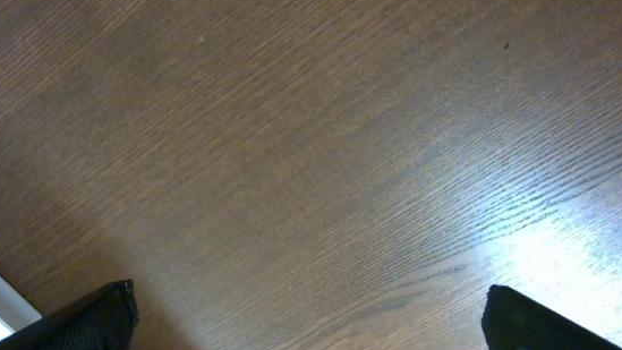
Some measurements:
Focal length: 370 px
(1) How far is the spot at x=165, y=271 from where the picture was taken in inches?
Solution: 10.5 inches
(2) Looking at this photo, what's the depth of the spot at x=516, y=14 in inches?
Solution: 8.9 inches
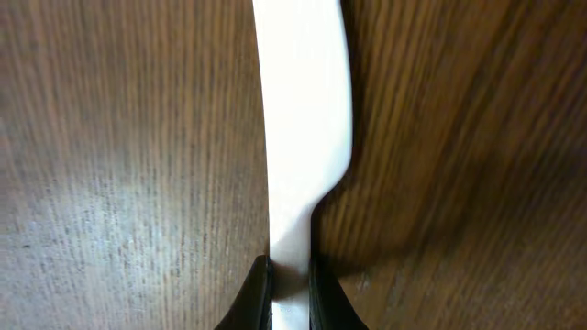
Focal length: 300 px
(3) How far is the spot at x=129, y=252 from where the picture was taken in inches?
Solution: 4.0 inches
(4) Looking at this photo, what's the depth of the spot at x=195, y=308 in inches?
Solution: 4.3 inches
